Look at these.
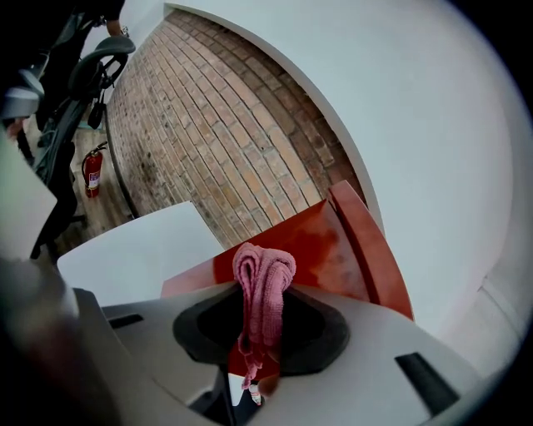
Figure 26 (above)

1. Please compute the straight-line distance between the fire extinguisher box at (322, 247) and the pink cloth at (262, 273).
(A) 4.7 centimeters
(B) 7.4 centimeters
(B)
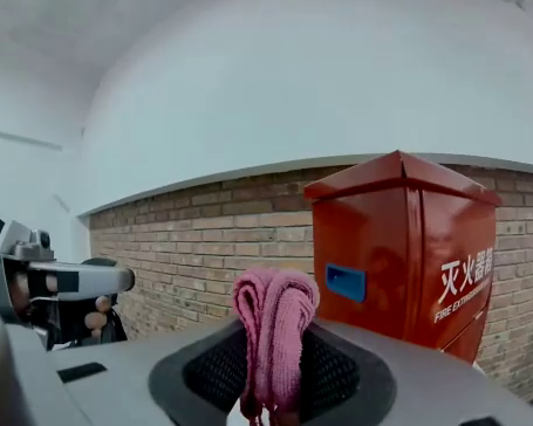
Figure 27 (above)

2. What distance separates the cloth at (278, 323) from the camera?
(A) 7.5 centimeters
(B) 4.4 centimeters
(A)
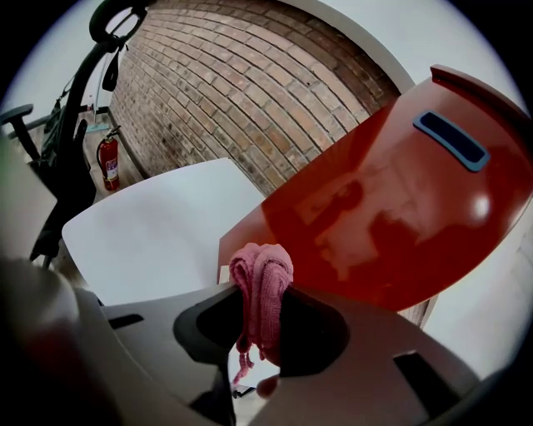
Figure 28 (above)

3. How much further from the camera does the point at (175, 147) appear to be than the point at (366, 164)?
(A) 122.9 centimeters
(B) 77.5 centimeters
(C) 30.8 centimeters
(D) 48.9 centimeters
(D)
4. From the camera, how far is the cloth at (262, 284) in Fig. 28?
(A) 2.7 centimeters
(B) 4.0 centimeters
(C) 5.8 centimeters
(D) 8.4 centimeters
(D)
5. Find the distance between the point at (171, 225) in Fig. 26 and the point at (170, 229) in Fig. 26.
2.0 centimeters
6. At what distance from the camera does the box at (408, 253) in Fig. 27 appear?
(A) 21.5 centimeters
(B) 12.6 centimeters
(B)
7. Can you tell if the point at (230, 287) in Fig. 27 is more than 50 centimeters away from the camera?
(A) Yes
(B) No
(A)
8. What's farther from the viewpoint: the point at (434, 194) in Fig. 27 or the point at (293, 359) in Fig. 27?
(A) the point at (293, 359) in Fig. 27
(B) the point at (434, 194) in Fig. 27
(B)
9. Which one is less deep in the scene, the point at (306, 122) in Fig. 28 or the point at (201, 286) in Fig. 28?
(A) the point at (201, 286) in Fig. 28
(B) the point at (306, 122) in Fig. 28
(A)
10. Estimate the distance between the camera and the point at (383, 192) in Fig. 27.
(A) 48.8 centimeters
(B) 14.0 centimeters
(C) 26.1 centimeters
(B)
